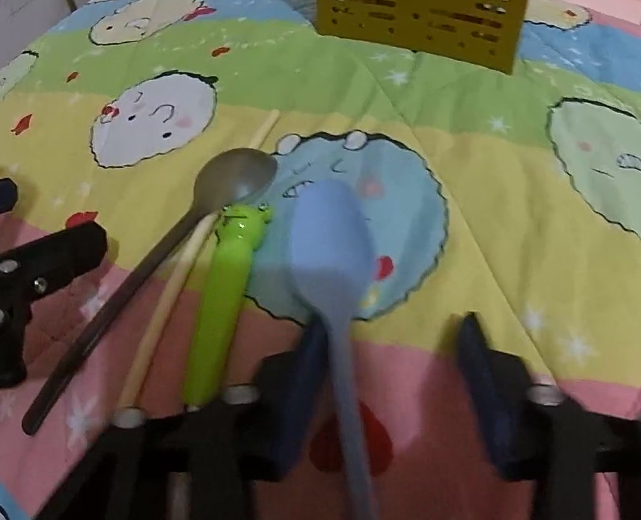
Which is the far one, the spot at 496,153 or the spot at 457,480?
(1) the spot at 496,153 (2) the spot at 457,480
(1) the spot at 496,153
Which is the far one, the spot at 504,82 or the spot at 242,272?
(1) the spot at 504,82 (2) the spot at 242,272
(1) the spot at 504,82
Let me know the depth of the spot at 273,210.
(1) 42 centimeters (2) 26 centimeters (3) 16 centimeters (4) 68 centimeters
(3) 16 centimeters
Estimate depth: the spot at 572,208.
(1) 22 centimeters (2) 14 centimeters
(2) 14 centimeters
